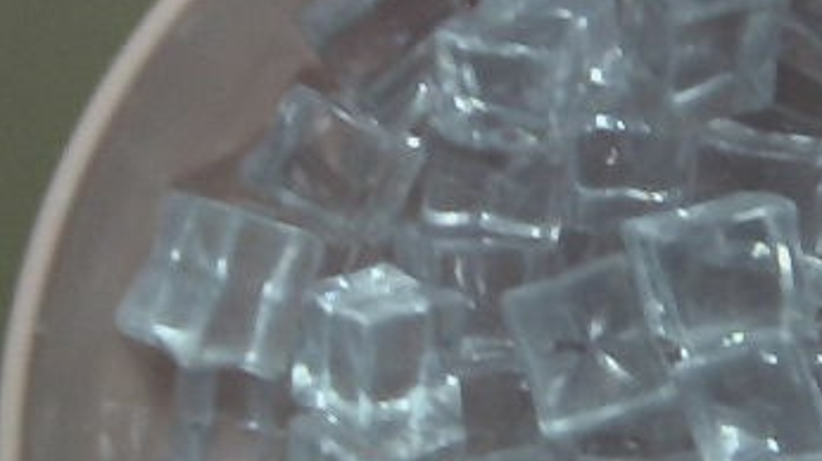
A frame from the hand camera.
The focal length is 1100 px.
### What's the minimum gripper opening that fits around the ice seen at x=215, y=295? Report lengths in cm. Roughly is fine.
To fit around the ice seen at x=215, y=295, the fingers should spread 3cm.

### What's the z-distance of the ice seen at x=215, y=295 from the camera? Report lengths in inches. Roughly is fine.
The camera is separated from the ice seen at x=215, y=295 by 7in.

